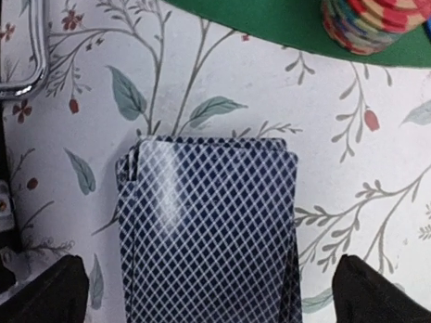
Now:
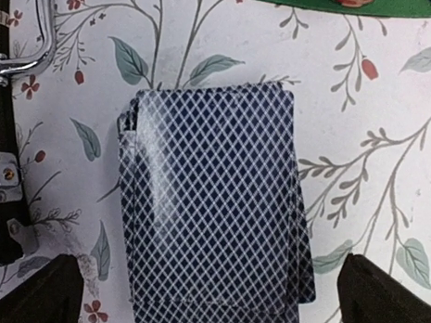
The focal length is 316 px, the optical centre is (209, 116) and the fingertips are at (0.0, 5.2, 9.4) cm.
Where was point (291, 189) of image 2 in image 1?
[287, 248]
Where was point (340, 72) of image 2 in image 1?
[342, 123]
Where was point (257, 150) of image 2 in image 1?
[257, 207]
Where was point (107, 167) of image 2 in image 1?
[102, 202]
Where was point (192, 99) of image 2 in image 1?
[194, 151]
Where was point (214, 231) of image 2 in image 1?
[210, 278]
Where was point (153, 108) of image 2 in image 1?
[154, 159]
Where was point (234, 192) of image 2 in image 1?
[232, 245]
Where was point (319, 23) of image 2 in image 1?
[325, 70]
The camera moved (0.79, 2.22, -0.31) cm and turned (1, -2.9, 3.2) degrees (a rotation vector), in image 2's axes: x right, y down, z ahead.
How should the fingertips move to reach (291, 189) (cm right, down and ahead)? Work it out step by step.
Match in image 1: (287, 248)
Lens distortion: too large to triangulate
Estimated depth ≈ 10.7 cm
Right of the camera ≈ 2.9 cm
Down from the camera ≈ 2.6 cm
Offset = (right, down, depth) - fingertips = (2.9, 2.6, 10.7) - (0.0, 5.2, 9.4) = (2.9, -2.6, 1.3) cm
Between the fingers? no
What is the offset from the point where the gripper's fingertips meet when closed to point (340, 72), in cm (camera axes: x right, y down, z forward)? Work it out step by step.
Match in image 1: (342, 123)
Lens distortion: significant, but it mostly cancels in the depth
Corrected for the turn = (342, 123) rotated by (-1, 2.9, -3.2) degrees = (362, 121)
Shift in y = 121 - 72 = 49 px
Pixels from centre = 121 - 116 = 5 px
Depth = (focal length × move down - pixels from centre × move ahead) / shift = (316 × 2.22 - 5 × (-0.31)) / 49 = (701.52 - (-1.55)) / 49 = 703.07 / 49 = 14.3 cm
Right of the camera ≈ 6.4 cm
Down from the camera ≈ -2.1 cm
Offset = (right, down, depth) - fingertips = (6.4, -2.1, 14.3) - (0.0, 5.2, 9.4) = (6.4, -7.3, 4.9) cm
Between the fingers? no
